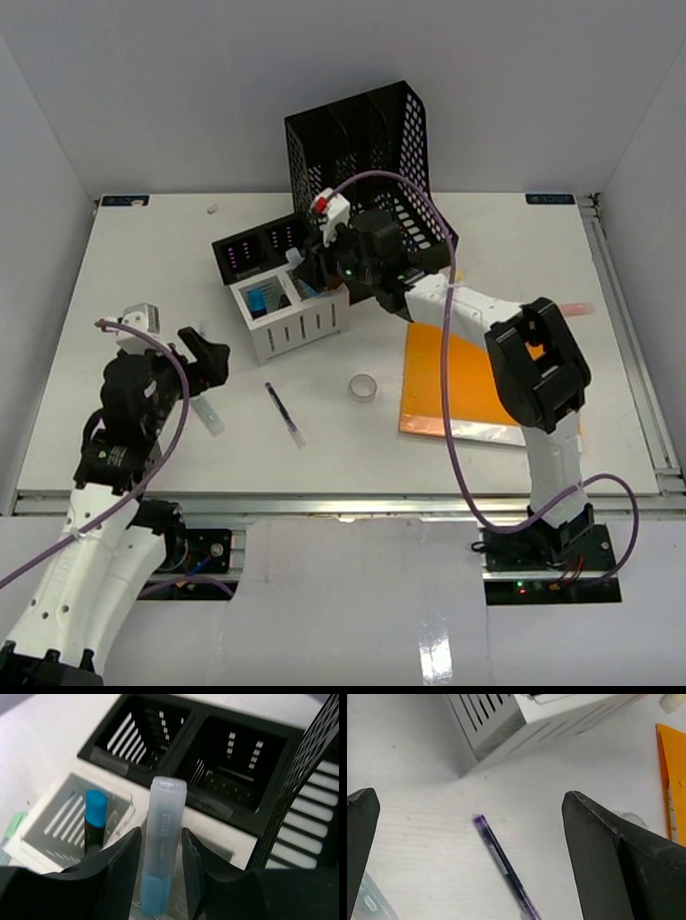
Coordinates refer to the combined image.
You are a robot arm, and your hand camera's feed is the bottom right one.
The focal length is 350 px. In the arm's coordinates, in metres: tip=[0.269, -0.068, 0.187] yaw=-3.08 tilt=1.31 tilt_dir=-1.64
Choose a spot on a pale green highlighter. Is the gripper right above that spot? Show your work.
Pale green highlighter: at (371, 903)
Where the gripper would land: (385, 850)
Error right in the image ≈ -0.008 m
Error up in the image ≈ -0.041 m
Image right, in the arm's axes = (cos(yaw), sin(yaw)) = (cos(-3.08), sin(-3.08)) = (-0.998, -0.062)
Image up, in the arm's axes = (-sin(yaw), cos(yaw)) = (0.062, -0.998)
Move = error right × image right + error up × image up = -0.008 × (-0.998, -0.062) + (-0.041) × (0.062, -0.998) = (0.005, 0.041) m
New position = tip + move = (0.269, -0.068) + (0.005, 0.041) = (0.274, -0.027) m
Distance to move = √(0.005² + 0.041²) = 0.041 m
Lined up (within 0.02 m)? 0.041 ≥ 0.02, so no
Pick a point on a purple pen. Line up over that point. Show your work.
Purple pen: at (510, 880)
Where the gripper would land: (385, 850)
Error right in the image ≈ 0.116 m
Error up in the image ≈ -0.020 m
Image right, in the arm's axes = (cos(yaw), sin(yaw)) = (cos(-3.08), sin(-3.08)) = (-0.998, -0.062)
Image up, in the arm's axes = (-sin(yaw), cos(yaw)) = (0.062, -0.998)
Move = error right × image right + error up × image up = 0.116 × (-0.998, -0.062) + (-0.020) × (0.062, -0.998) = (-0.117, 0.013) m
New position = tip + move = (0.269, -0.068) + (-0.117, 0.013) = (0.152, -0.055) m
Distance to move = √((-0.117)² + 0.013²) = 0.118 m
Already lined up (within 0.02 m)? 0.118 ≥ 0.02, so no
